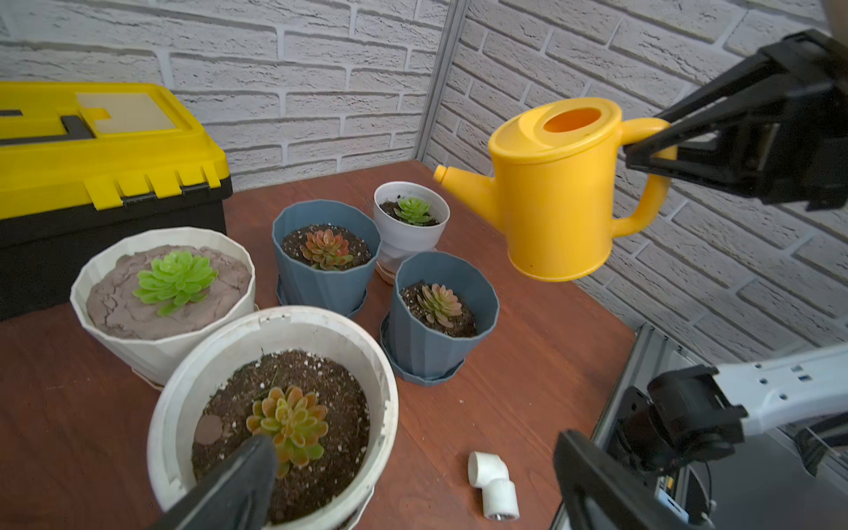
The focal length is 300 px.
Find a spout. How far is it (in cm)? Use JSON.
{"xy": [481, 186], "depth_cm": 27.6}
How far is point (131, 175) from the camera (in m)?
0.326
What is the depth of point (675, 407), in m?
0.347
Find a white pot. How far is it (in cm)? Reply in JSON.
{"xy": [154, 357], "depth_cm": 25.8}
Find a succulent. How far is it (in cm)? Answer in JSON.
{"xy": [175, 280], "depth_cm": 28.5}
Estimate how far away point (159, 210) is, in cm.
36.3
